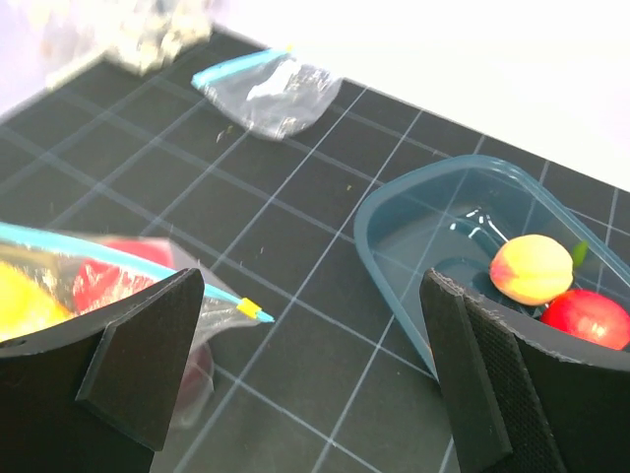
The depth of the surface at (x=111, y=453) is 8.7 centimetres.
The surface at (x=613, y=28) is at a depth of 46.6 centimetres.
Compared with the surface at (x=470, y=210), the surface at (x=427, y=85) is farther from the lens by 13.1 centimetres.
